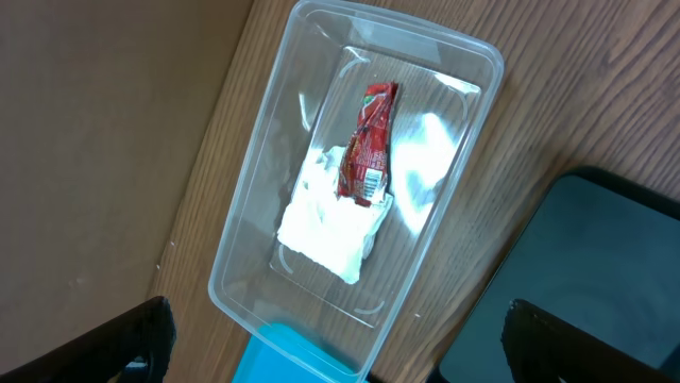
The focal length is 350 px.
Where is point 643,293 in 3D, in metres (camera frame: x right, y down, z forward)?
(0.271, 0.091, 0.302)

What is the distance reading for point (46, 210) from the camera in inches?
13.37

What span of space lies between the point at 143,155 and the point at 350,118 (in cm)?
25.0

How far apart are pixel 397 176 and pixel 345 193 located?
6.3cm

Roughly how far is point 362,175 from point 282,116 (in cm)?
10.0

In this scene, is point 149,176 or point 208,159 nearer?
point 149,176

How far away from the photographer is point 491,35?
13.05 inches

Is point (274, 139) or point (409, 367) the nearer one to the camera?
point (274, 139)

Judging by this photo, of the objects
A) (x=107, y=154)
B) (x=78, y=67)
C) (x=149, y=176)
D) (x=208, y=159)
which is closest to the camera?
(x=78, y=67)

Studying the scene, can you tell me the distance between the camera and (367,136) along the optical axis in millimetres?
351

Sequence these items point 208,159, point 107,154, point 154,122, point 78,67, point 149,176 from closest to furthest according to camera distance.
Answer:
point 78,67
point 107,154
point 154,122
point 149,176
point 208,159

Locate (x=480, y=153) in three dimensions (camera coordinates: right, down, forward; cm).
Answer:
(14.4, -3.6, 34.4)

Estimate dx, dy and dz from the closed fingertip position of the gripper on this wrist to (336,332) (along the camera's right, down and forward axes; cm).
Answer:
(-0.1, 14.0, 32.9)

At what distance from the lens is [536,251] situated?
33.1 centimetres

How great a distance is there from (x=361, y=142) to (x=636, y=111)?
24.1cm

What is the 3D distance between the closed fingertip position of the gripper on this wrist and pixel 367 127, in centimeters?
28.0

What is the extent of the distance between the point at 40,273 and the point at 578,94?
570 millimetres

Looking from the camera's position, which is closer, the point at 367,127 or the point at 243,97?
the point at 367,127

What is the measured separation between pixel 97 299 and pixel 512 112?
0.554 m

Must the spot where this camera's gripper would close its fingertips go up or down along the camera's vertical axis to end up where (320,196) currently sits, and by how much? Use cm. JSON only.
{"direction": "up", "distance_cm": 2.8}

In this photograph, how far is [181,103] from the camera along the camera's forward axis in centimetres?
42.1

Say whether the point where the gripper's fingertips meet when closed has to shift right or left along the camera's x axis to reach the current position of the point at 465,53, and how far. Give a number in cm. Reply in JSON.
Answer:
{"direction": "right", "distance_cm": 10.3}

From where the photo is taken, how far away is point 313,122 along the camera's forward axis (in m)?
0.406

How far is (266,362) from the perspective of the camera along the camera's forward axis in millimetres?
465

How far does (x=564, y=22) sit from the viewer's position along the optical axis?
30.9 centimetres

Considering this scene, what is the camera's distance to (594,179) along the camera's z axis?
30.9 cm

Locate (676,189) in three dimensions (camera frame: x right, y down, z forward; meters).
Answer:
(0.288, 0.000, 0.290)
